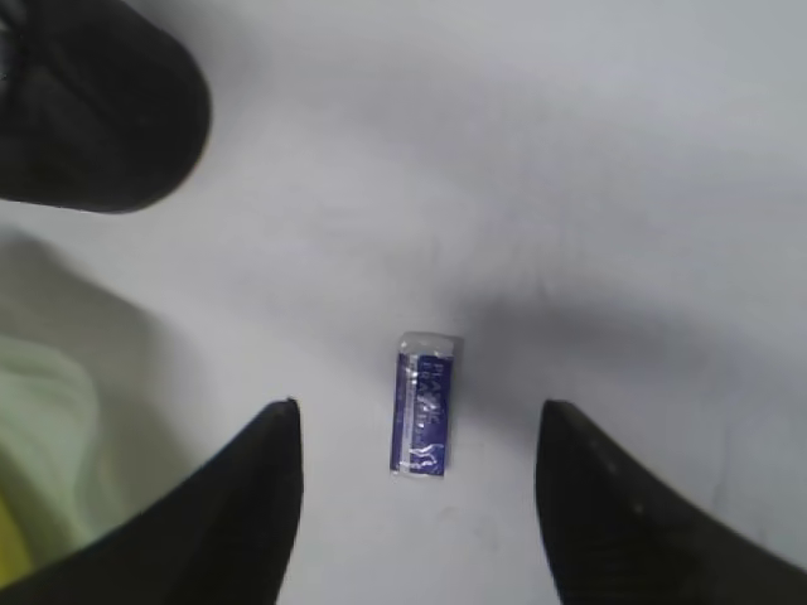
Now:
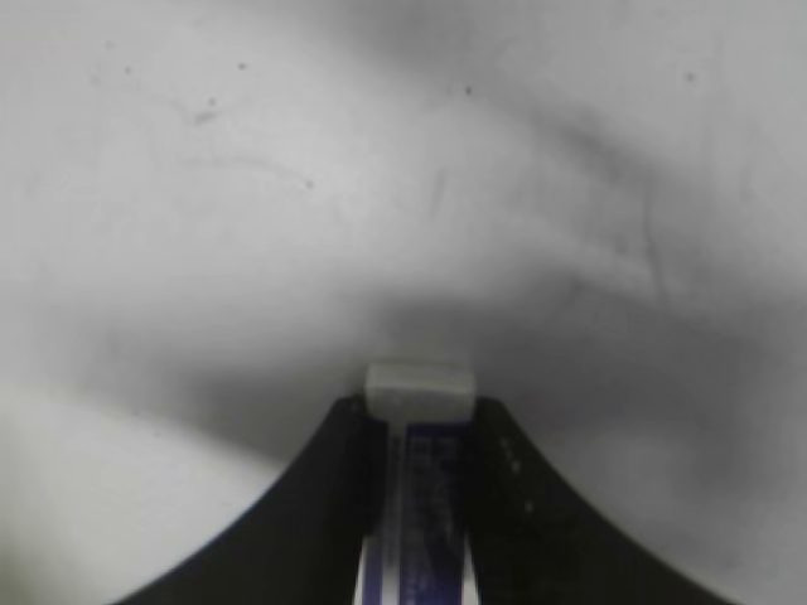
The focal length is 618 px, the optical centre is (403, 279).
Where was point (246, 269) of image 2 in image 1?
[351, 285]
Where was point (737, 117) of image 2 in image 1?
[574, 226]
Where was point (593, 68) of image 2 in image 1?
[511, 203]
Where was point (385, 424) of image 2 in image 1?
[407, 356]
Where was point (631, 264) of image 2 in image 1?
[531, 290]
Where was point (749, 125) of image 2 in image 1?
[580, 230]
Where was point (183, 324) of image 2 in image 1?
[317, 311]
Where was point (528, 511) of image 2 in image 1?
on the gripper
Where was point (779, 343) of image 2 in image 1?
[604, 333]
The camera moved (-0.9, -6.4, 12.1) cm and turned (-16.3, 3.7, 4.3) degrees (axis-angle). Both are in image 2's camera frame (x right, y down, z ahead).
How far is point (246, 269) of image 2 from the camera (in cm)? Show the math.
Same point in image 1: (351, 285)
Lens distortion: small
Corrected for the turn = (351, 285) rotated by (16.3, -3.7, -4.3) degrees = (301, 110)
Shift in y = 110 − 269 = -159 px
Pixels from centre = 110 − 279 = -169 px
Depth = (focal length × move down − pixels from centre × move ahead) ÷ shift = (618 × (-6.4) − (-169) × 12.1) ÷ (-159) = (-3955.2 − (-2044.9)) ÷ (-159) = -1910.3 ÷ (-159) = 12.0 cm
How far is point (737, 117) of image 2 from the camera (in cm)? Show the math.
Same point in image 1: (574, 226)
Lens distortion: small
Corrected for the turn = (574, 226) rotated by (16.3, -3.7, -4.3) degrees = (530, 29)
Shift in x = 530 − 737 = -207 px
Pixels from centre = 530 − 403 = 127 px
Depth = (focal length × move right − pixels from centre × move ahead) ÷ shift = (618 × (-0.9) − 127 × 12.1) ÷ (-207) = (-556.2 − 1536.7) ÷ (-207) = -2092.9 ÷ (-207) = 10.1 cm
